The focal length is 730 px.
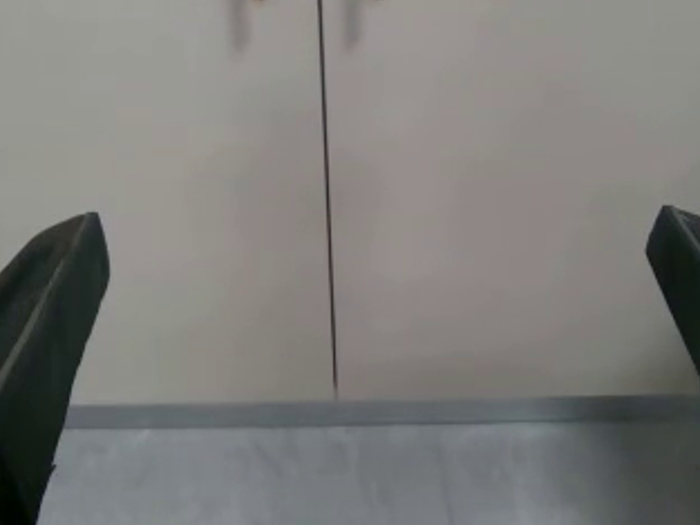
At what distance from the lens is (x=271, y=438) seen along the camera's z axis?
915 millimetres

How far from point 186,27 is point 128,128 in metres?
0.101

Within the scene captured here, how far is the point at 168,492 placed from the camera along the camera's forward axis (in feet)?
2.796

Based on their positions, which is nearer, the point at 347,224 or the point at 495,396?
the point at 347,224

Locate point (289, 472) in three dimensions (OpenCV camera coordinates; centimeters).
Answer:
(-7.4, 25.5, 87.4)

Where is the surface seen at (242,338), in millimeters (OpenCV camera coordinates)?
(-111, 79, 744)

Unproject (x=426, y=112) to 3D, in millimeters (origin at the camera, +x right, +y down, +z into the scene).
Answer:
(60, -119, 581)

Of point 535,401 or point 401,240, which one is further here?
point 535,401

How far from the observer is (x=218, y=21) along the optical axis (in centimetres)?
52.5

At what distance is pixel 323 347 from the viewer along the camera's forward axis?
76.1 centimetres

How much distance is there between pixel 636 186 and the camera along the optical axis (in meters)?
0.633

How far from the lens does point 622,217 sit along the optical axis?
2.148 ft

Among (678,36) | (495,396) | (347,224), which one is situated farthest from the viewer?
(495,396)

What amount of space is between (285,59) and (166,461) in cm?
55.5

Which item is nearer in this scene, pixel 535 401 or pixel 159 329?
pixel 159 329

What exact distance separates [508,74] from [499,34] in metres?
0.035

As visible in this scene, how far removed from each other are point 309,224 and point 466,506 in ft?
1.326

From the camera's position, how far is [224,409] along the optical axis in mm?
904

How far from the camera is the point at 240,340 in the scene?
0.747m

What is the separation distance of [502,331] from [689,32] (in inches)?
13.26

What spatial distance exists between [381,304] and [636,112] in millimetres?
291

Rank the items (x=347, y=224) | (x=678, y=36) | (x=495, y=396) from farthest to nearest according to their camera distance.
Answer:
(x=495, y=396) > (x=347, y=224) > (x=678, y=36)

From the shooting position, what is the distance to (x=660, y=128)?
1.951ft
